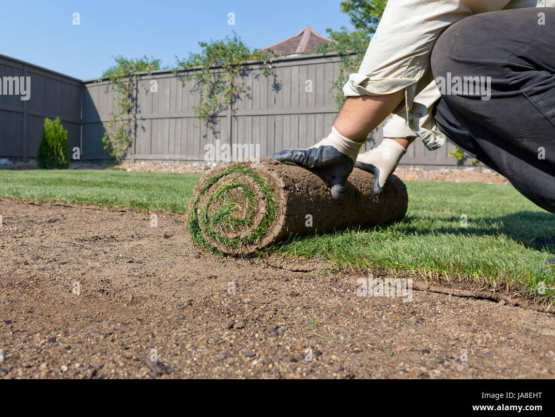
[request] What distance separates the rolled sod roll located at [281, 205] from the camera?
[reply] 115.9cm
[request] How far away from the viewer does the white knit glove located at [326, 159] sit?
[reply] 117.7cm
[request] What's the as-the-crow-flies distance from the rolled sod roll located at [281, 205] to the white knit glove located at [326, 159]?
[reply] 14.9cm
